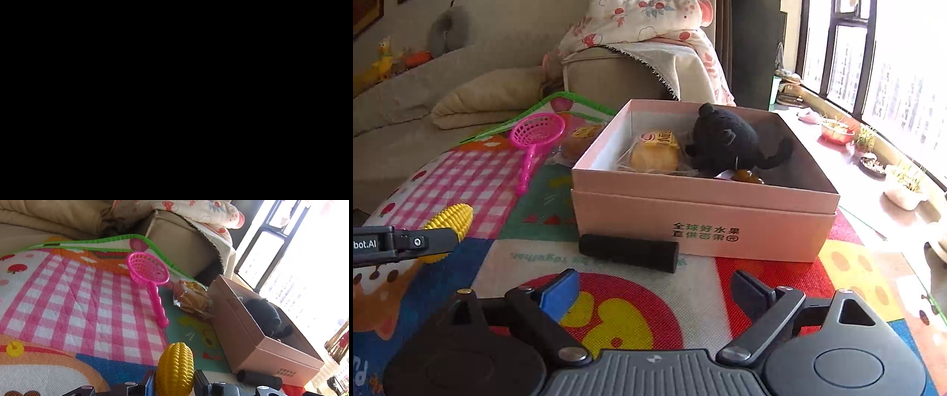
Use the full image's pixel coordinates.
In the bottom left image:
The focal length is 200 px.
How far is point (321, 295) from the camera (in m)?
1.90
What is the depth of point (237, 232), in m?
1.03
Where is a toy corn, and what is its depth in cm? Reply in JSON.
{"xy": [174, 373], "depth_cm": 12.9}
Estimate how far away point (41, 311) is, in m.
0.18
